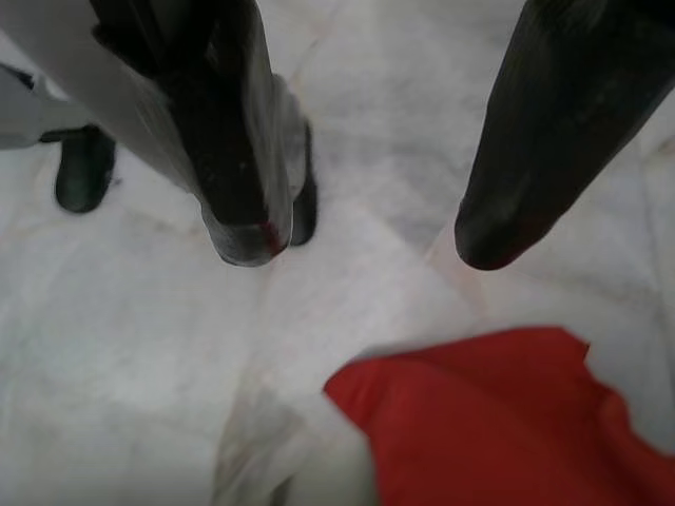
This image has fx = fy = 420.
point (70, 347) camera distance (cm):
61.3
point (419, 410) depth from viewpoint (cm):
49.5
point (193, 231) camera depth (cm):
61.5
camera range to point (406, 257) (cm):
63.1
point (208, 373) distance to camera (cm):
62.0
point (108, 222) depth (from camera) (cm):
61.3
